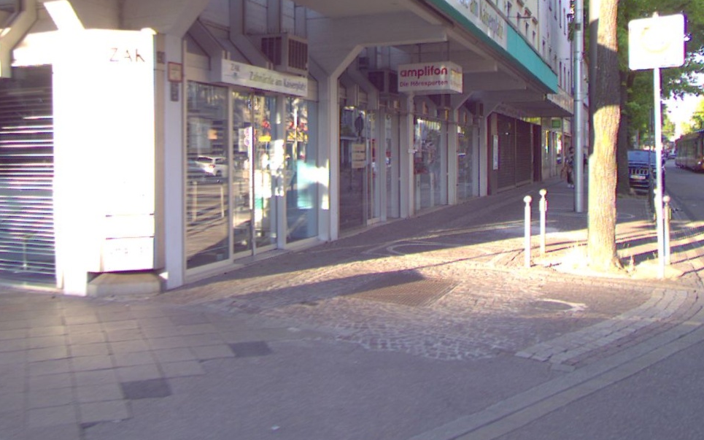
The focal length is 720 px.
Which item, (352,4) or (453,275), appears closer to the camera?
(453,275)

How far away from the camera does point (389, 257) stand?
10.1 m

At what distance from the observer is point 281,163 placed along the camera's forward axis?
12092 millimetres

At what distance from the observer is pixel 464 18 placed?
10990 mm

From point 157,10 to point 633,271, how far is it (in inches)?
268

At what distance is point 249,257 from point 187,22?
320cm

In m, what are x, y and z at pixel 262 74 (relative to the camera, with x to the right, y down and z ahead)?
(-1.18, -1.84, 9.41)

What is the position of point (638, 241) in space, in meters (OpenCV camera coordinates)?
(4.79, 0.32, 13.04)

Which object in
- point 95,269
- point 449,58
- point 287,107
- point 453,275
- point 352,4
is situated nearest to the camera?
point 95,269

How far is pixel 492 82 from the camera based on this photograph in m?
20.1

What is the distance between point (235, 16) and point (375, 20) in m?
2.60

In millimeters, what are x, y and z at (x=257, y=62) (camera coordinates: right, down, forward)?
(-1276, -2051, 9612)

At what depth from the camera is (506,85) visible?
20.1m

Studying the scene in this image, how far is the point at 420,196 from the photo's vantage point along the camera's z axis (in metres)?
18.8

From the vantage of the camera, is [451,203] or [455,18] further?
[451,203]

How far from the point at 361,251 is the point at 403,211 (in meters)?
5.77

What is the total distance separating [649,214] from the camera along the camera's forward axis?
61.5 feet

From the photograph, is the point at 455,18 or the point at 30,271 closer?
the point at 30,271

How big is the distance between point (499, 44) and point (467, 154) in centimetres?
1128

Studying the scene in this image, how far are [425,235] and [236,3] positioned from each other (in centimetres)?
523

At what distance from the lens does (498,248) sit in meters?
11.2

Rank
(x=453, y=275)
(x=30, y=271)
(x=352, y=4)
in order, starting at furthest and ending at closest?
1. (x=352, y=4)
2. (x=453, y=275)
3. (x=30, y=271)

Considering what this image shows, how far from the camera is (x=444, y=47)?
15754 mm
